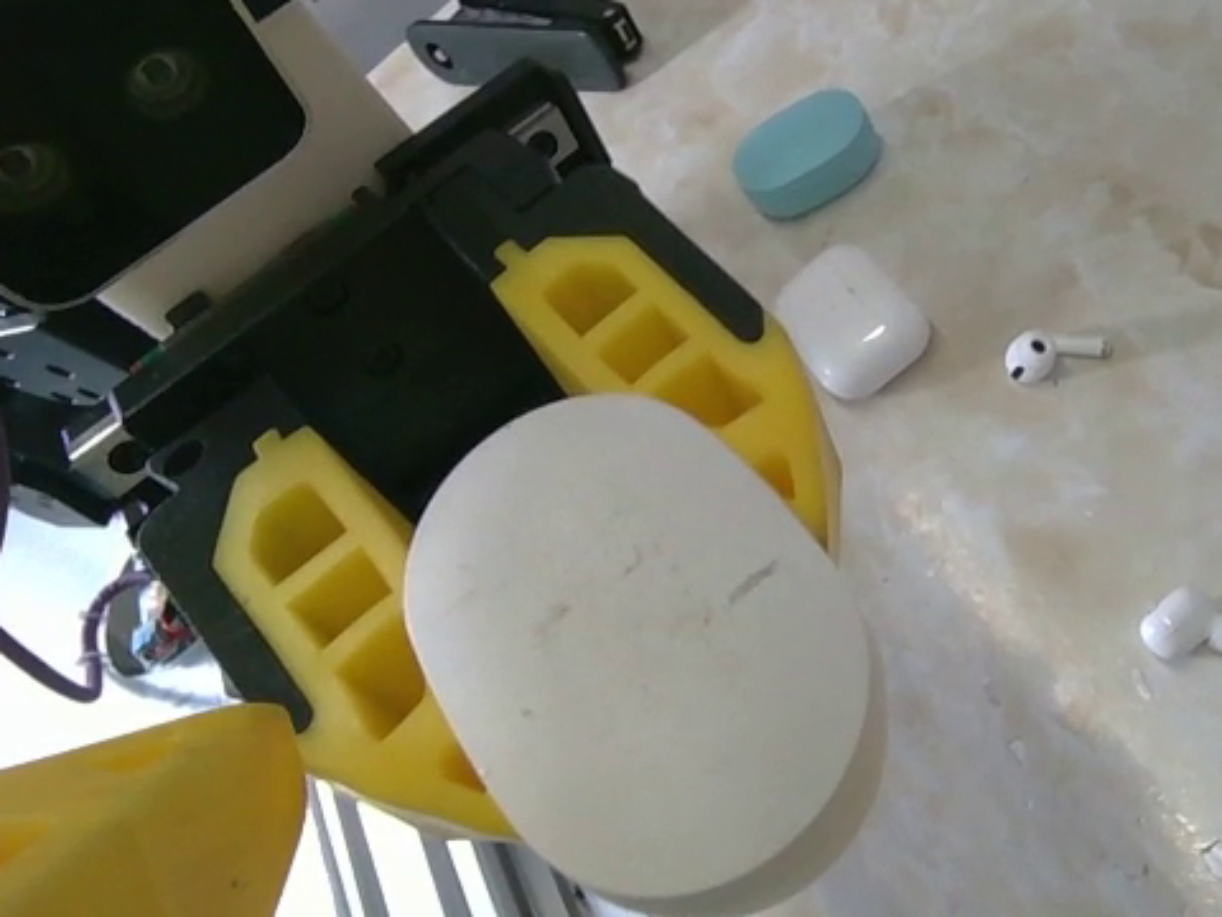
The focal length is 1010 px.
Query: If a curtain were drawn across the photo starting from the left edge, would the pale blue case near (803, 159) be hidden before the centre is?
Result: No
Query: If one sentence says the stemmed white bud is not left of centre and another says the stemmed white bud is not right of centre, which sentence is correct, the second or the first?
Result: The first
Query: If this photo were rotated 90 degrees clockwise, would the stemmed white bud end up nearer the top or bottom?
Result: Bottom
